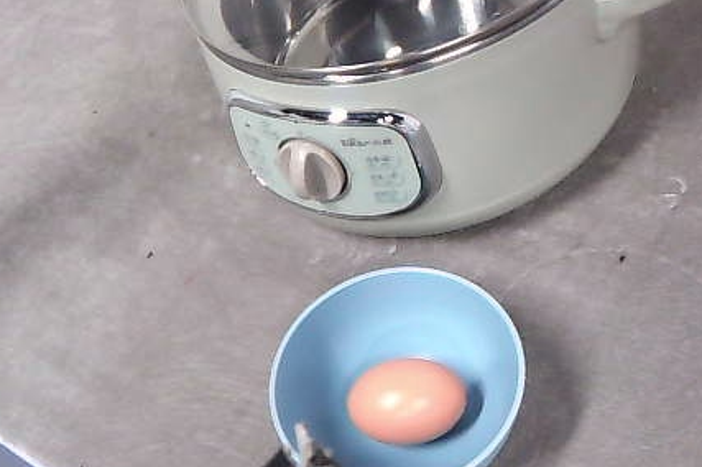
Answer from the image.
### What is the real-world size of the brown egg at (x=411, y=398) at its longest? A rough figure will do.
58mm

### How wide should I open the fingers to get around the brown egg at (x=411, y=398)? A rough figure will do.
41mm

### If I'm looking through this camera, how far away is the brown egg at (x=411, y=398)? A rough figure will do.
348mm

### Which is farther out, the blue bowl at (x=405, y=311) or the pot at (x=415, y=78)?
The blue bowl

